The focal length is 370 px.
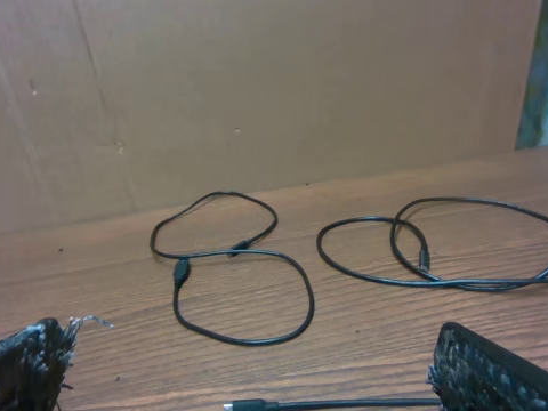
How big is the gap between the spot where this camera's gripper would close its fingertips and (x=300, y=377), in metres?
0.231

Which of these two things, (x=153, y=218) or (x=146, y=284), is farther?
(x=153, y=218)

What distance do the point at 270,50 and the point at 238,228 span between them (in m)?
0.270

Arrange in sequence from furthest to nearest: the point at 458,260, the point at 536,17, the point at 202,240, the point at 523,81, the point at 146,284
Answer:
the point at 523,81
the point at 536,17
the point at 202,240
the point at 146,284
the point at 458,260

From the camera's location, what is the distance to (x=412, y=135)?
62.9cm

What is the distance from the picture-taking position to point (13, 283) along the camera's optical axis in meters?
0.476

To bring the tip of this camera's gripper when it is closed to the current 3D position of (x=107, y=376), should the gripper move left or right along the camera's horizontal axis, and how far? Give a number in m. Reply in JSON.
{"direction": "left", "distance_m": 0.143}

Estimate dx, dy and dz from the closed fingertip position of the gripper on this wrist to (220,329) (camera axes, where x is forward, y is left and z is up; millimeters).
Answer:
(262, 47, -86)

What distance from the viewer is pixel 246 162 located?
24.49 inches

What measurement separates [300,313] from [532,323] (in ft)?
0.646

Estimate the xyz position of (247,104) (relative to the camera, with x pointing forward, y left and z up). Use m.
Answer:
(0.583, 0.043, 0.160)

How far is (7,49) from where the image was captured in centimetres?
51.6

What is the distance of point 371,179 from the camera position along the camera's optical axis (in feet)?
2.048

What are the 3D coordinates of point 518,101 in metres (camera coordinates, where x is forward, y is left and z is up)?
(0.620, -0.401, 0.171)

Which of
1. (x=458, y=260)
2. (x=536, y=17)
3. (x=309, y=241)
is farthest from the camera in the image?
(x=536, y=17)

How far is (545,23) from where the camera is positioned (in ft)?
1.879

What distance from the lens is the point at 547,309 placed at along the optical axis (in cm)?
33.1

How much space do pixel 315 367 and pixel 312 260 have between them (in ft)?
0.493

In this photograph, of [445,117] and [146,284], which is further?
[445,117]

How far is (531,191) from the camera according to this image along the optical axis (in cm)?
52.2

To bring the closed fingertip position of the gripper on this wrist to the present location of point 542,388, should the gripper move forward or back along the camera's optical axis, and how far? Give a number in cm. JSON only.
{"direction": "back", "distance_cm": 3.2}

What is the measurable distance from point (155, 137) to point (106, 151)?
0.277 ft

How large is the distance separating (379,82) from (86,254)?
515 millimetres

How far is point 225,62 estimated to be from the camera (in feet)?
1.818

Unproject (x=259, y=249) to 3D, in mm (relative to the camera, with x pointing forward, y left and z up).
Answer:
(478, 19, -56)

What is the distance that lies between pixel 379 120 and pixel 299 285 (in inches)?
13.48

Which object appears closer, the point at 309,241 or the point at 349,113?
the point at 309,241
